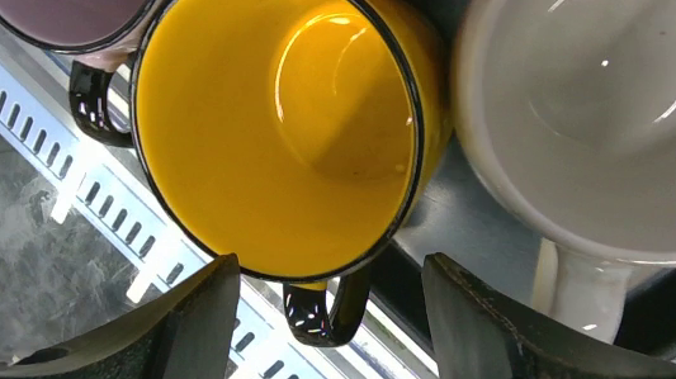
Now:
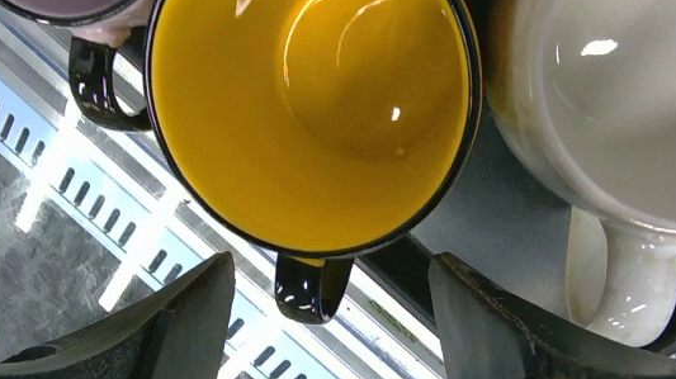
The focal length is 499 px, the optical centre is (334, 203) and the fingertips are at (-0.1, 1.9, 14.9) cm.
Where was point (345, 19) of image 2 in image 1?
[338, 41]
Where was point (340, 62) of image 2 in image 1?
[336, 88]
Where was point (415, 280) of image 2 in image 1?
[412, 302]
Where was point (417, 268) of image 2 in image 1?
[413, 287]
